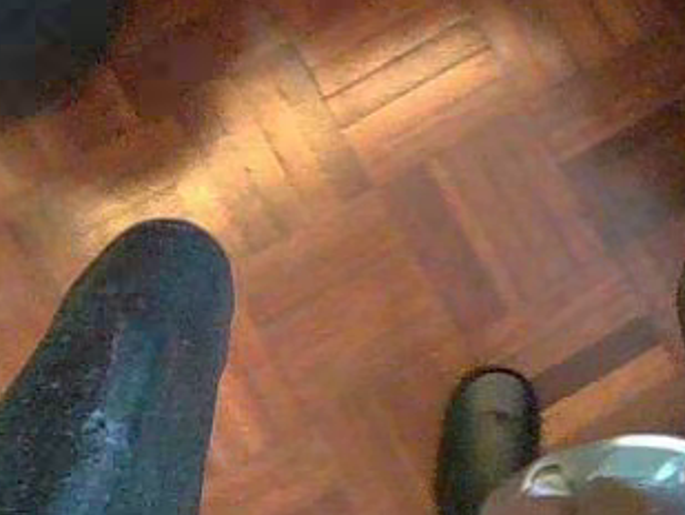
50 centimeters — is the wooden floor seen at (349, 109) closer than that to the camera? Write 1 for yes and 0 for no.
0
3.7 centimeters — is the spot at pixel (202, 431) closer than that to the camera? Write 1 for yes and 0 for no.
0
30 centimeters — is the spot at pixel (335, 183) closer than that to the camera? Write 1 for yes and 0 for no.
0
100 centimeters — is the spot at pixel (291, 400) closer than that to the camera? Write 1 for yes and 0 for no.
1
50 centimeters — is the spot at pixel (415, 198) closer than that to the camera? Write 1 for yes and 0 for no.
0
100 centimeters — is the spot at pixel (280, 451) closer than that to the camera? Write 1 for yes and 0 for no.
1
